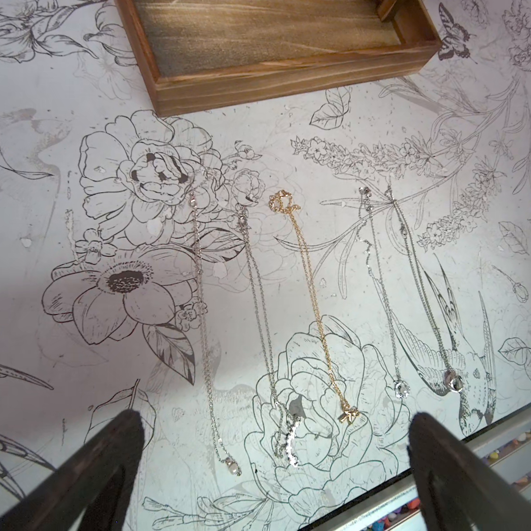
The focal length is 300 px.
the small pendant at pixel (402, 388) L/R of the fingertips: right
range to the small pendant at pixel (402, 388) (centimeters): 25.8
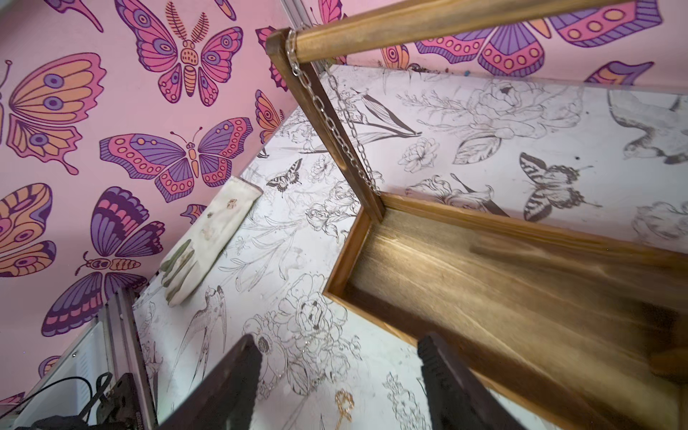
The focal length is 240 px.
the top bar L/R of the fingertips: right
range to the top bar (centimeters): 11.6
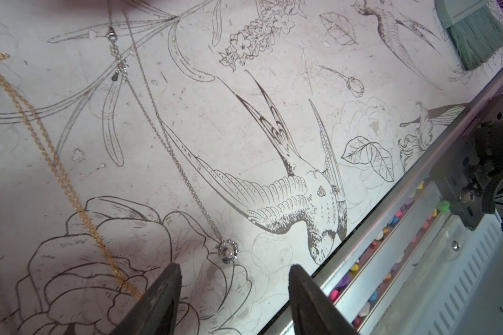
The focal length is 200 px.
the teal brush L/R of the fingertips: right
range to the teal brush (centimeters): 26.6
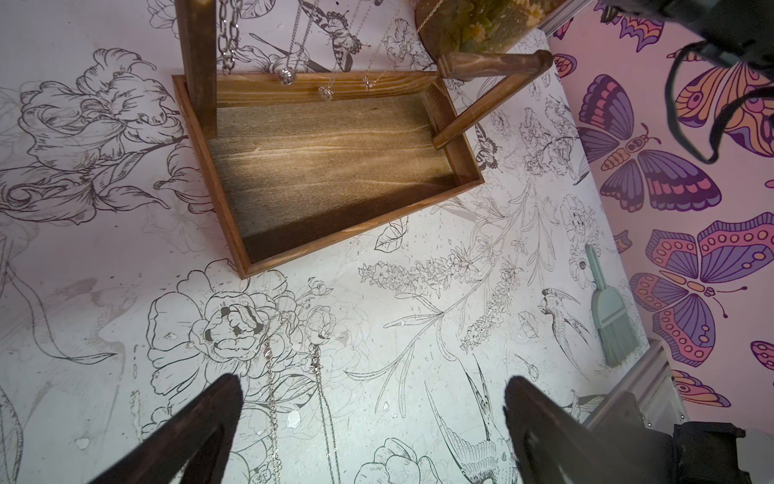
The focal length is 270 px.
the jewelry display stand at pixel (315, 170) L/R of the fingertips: left
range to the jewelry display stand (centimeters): 27.8
